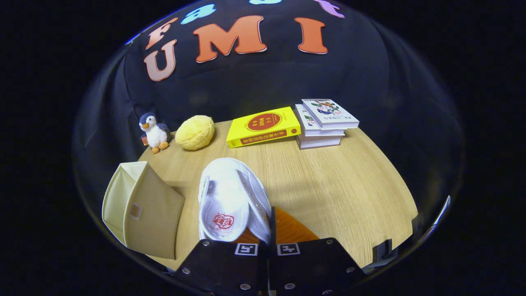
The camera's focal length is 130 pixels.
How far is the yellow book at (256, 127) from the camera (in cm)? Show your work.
Physical span ≈ 24.5 cm
Opposite edges: (228, 133), (297, 120)
Span in the image = √((297 - 228)² + (133 - 120)²) = 70 px
Depth = focal length · physical span / span in the image = 130 · 24.5 / 70 = 45.5 cm
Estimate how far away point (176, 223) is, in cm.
24.2
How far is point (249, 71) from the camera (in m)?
0.513
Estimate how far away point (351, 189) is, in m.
0.289
